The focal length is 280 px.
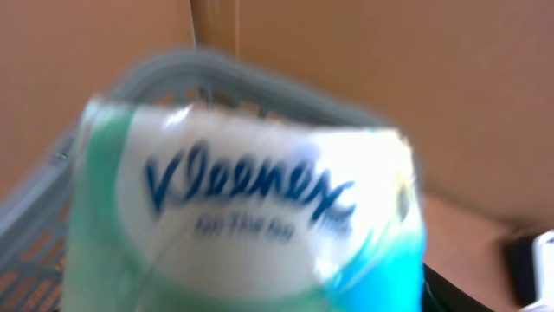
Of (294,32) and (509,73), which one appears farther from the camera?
(294,32)

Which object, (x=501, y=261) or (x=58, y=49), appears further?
(x=501, y=261)

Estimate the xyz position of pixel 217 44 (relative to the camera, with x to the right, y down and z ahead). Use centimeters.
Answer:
(-12.1, -22.5, 56.2)

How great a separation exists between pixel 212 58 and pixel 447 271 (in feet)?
1.78

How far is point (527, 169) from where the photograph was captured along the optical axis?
0.44 metres

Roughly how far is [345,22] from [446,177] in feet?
1.13

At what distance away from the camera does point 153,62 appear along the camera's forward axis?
1.037 ft

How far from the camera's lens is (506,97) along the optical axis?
0.37 metres

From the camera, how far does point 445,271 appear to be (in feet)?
1.69

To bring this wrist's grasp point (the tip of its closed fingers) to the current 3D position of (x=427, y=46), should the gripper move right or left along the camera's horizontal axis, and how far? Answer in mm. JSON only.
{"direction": "right", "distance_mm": 201}

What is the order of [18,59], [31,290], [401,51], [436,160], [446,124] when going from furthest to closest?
1. [436,160]
2. [446,124]
3. [401,51]
4. [18,59]
5. [31,290]

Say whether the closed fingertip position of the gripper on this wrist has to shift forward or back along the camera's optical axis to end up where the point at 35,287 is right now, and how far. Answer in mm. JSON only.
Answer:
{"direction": "forward", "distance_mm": 165}

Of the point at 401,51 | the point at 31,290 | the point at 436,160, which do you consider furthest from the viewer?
the point at 436,160

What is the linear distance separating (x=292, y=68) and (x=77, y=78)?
0.33 m

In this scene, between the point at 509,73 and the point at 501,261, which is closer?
the point at 509,73

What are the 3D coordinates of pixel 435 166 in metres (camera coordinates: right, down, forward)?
(0.295, 0.019, 0.523)

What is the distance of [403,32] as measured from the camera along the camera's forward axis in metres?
0.38

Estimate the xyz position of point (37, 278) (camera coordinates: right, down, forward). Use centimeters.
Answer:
(-22.3, 11.3, 25.8)

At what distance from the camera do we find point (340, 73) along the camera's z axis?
1.534ft

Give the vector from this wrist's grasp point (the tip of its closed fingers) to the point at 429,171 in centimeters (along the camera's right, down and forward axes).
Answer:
(29.2, -0.6, 44.3)

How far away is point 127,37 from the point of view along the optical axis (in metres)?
0.42

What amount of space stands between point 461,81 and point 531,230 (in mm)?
374

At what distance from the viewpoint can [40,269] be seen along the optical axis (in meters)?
0.26

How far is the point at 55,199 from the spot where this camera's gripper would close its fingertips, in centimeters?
24.7

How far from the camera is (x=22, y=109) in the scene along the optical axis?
333 mm

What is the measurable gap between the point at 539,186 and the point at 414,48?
12.48 inches

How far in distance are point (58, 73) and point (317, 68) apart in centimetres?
37.4
